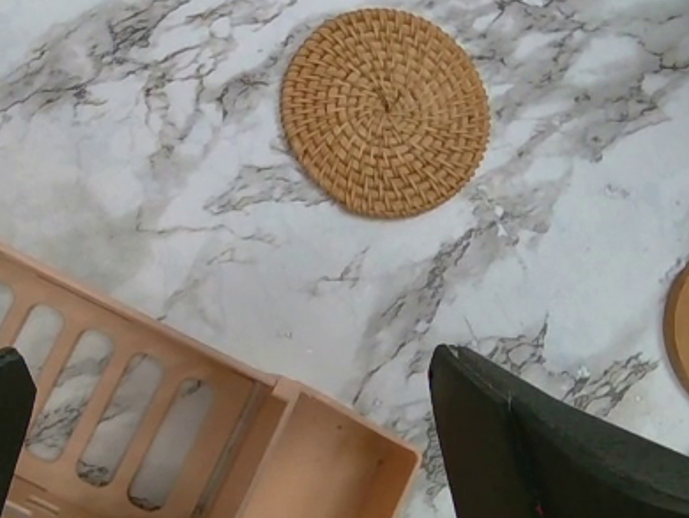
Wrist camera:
**please estimate depth for the spot at pixel (619,278)**
roughly 34.4 centimeters

**From the spot at pixel (412,338), how far is the spot at pixel (147,419)?**
roughly 12.2 centimeters

**If I'm looking through this camera, how far away is the spot at pixel (371,294)?**
roughly 31.7 centimeters

